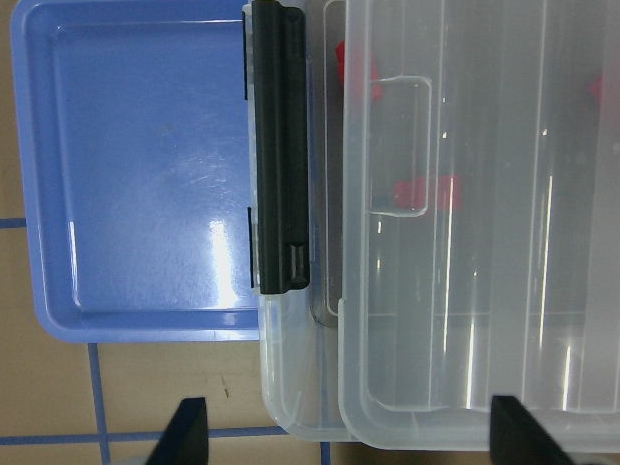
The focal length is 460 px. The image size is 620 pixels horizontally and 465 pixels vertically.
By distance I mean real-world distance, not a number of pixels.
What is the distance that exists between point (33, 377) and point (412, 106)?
483 mm

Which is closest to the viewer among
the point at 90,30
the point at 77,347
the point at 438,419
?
the point at 438,419

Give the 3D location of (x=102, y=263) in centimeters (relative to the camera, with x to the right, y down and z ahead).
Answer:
(-21.2, 3.2, 47.6)

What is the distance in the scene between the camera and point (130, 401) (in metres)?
0.49

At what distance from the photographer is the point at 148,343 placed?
48.5 cm

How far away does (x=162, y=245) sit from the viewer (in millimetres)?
472

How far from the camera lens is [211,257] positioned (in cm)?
47.2

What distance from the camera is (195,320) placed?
47.0cm

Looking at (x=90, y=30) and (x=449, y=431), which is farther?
(x=90, y=30)

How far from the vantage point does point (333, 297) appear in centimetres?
47.1

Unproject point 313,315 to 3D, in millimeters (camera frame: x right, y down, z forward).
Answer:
(4, 85, 475)

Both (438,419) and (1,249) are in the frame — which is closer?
(438,419)

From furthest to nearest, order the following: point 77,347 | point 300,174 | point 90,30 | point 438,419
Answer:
1. point 77,347
2. point 90,30
3. point 438,419
4. point 300,174

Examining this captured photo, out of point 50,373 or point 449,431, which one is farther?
point 50,373

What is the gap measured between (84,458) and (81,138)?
0.34 meters

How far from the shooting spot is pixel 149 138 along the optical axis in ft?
1.51

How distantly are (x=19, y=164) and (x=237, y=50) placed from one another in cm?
24.8

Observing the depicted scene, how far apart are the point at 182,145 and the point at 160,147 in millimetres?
22

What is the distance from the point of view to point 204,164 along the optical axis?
46.2cm

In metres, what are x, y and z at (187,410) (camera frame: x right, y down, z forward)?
(-0.035, 0.051, 0.134)

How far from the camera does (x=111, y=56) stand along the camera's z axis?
1.485 feet

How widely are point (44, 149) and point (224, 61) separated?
194 mm

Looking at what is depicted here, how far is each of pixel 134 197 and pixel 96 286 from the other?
10.1 cm
